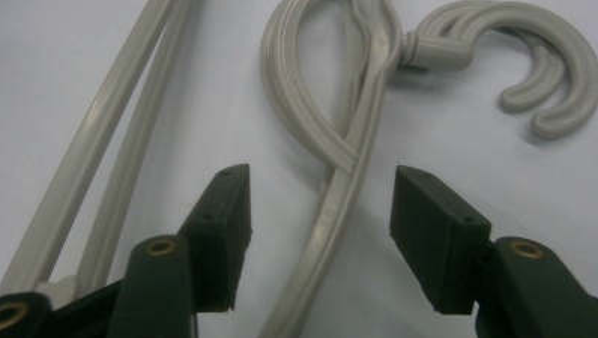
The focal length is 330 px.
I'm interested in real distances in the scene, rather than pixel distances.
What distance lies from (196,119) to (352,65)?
77mm

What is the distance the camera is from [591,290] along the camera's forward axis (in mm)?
106

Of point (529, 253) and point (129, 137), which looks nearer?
point (529, 253)

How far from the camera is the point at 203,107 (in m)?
0.156

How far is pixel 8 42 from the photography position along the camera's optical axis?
193 mm

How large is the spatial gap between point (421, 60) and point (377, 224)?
2.82 inches

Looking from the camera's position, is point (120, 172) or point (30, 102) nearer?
point (120, 172)

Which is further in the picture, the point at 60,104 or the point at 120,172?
the point at 60,104

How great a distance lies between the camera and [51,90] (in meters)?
0.172

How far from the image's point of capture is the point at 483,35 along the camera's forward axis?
156 millimetres

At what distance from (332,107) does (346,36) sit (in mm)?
41

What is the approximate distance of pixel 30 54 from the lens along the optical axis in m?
0.187

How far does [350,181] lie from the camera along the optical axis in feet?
0.392

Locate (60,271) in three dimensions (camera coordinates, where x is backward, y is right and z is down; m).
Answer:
(-0.126, -0.095, 0.041)

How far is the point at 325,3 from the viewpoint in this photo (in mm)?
176

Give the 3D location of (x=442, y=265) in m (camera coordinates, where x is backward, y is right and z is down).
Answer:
(-0.073, 0.032, 0.021)

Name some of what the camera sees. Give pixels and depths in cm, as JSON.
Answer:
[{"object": "hooks", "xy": [538, 69], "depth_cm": 14.2}]

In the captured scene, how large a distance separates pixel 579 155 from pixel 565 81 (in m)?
0.035
